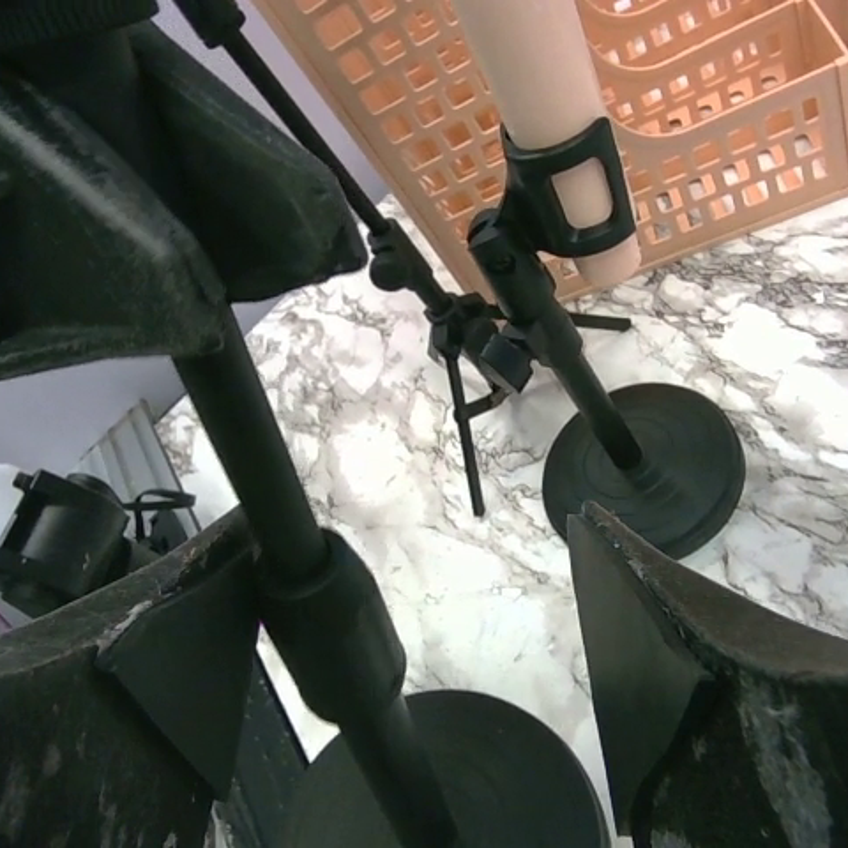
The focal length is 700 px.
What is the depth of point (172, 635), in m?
0.09
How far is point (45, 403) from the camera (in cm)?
69.2
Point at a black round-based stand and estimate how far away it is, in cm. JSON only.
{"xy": [681, 495], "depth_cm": 35.6}
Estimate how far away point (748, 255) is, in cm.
43.9
